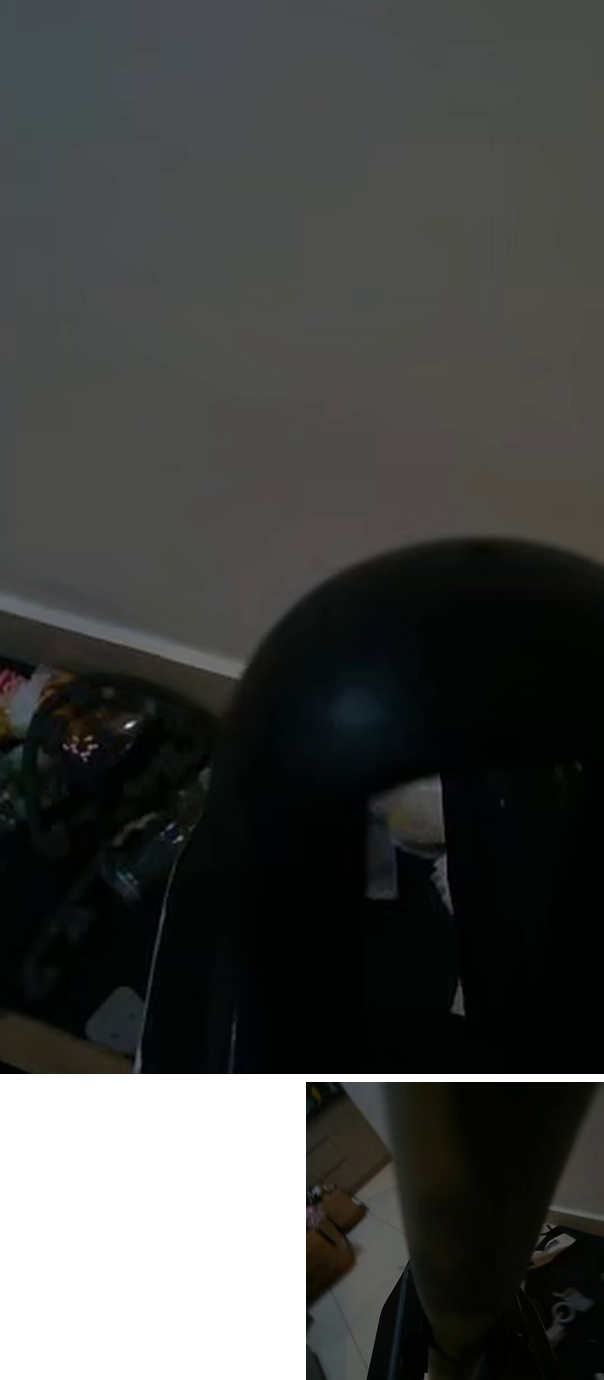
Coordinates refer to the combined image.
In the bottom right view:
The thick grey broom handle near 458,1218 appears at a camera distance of 51 mm.
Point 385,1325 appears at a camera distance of 64 mm.
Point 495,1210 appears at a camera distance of 49 mm.
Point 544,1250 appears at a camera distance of 726 mm.
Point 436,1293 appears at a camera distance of 65 mm.
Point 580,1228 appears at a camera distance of 761 mm.
